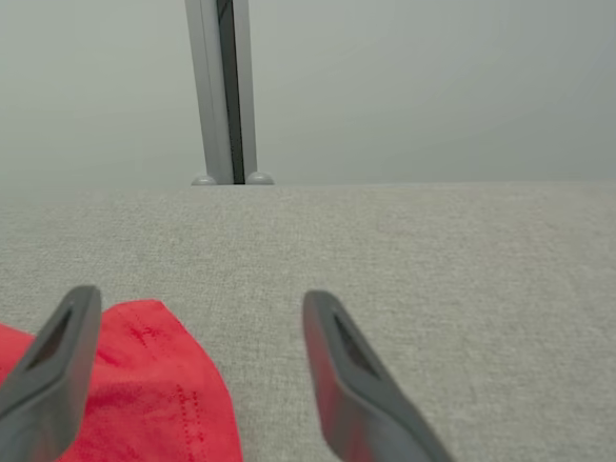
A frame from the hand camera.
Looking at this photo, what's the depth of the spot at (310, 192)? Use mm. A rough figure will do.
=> 395
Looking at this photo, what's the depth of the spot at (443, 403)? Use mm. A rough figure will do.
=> 208
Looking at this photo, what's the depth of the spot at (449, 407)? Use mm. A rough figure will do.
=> 206
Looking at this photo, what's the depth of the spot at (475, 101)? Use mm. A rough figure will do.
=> 671
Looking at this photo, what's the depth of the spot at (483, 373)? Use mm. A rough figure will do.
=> 223
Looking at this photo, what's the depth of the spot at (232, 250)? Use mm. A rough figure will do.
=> 309
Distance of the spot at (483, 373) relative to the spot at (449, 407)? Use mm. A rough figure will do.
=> 26
